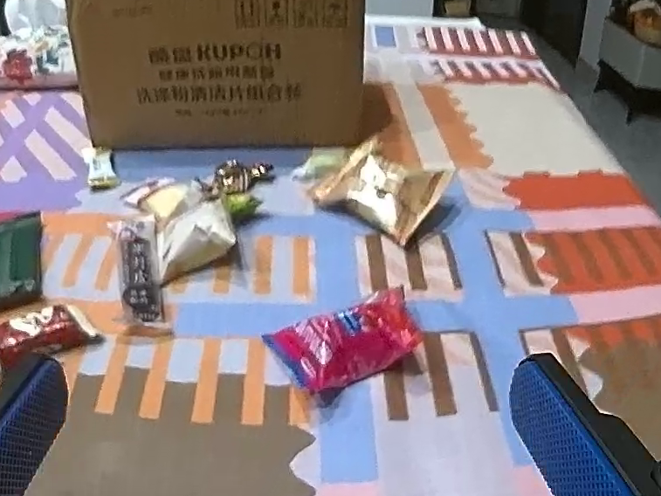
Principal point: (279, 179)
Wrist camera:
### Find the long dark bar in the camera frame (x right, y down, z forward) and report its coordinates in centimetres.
-8.8, 4.5, 30.7

